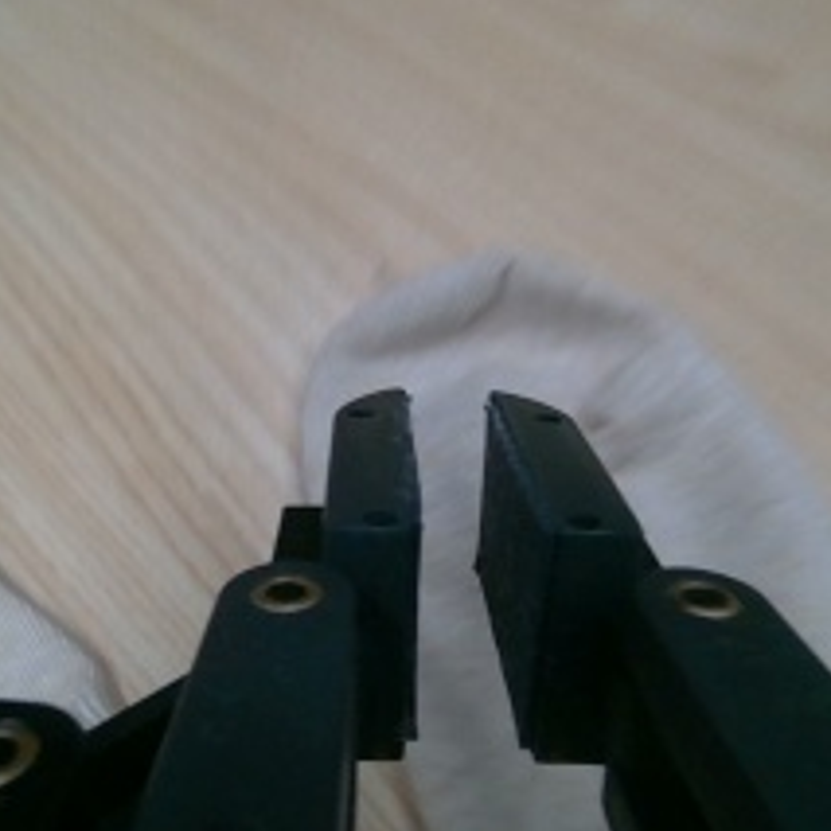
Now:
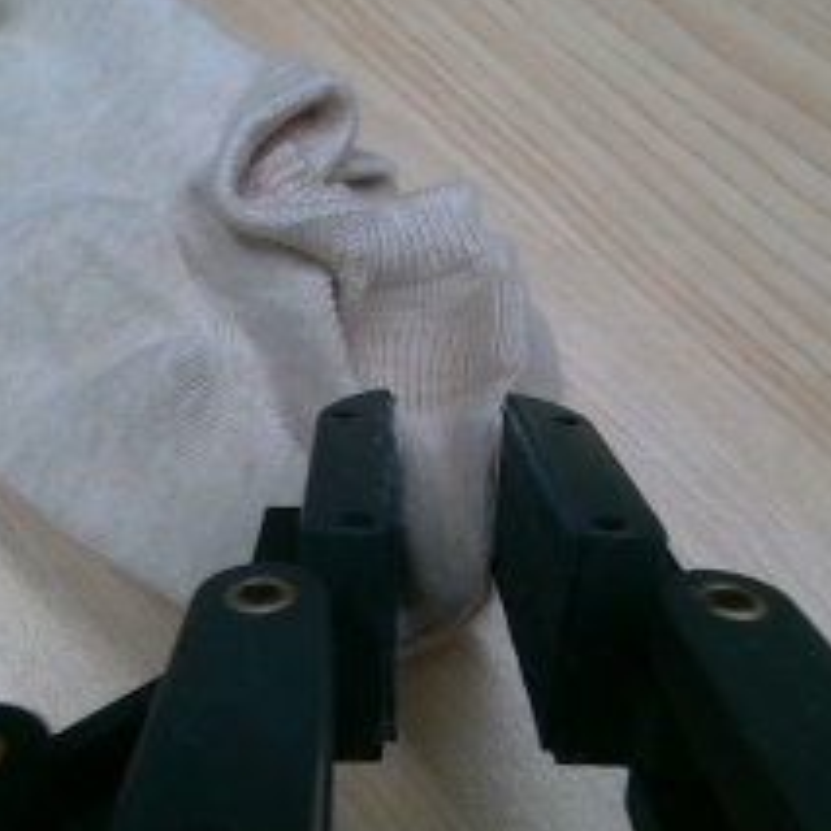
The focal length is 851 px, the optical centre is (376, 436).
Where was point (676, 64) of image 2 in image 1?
hidden
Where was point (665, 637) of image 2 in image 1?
on the gripper
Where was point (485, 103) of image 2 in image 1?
hidden
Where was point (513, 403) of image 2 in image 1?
on the gripper
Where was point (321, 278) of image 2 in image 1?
out of view
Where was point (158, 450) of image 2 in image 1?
out of view
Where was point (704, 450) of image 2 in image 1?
out of view
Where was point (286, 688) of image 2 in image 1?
on the gripper
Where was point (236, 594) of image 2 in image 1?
on the gripper
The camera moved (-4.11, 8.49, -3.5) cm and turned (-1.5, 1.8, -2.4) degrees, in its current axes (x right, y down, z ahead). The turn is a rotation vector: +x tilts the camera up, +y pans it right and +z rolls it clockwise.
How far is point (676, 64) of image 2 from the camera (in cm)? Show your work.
In image 1: hidden, so can't triangulate
Depth by eye ~ 18.1 cm
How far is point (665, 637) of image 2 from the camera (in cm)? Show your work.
In image 1: it moves with the camera, so can't triangulate
Depth by eye ~ 6.7 cm
